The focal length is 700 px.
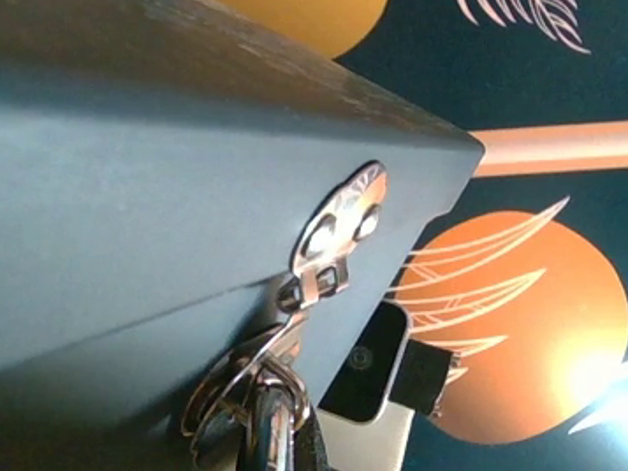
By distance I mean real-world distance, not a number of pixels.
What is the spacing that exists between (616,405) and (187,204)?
70.8cm

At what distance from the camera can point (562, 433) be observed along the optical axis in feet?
2.280

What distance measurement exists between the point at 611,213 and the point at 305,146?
25.09 inches

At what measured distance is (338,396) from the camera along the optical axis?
0.233m

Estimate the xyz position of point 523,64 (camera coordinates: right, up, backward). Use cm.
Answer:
(18.7, 15.3, -65.9)

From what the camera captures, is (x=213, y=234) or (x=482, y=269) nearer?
(x=213, y=234)

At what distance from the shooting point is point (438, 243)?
0.675 metres

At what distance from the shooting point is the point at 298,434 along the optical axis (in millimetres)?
103

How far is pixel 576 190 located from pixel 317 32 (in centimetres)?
28.0

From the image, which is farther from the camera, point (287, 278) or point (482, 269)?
point (482, 269)

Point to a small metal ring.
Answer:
(222, 399)

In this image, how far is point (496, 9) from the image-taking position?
65.5 cm

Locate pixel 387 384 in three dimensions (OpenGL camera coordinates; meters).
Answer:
(0.025, -0.050, -0.231)

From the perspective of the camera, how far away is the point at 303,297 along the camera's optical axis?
123mm

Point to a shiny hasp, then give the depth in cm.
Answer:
(340, 211), 12.1 cm

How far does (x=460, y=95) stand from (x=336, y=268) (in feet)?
1.838

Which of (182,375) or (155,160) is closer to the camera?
(155,160)

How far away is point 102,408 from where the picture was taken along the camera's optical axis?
83mm

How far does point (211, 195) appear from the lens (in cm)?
8.2
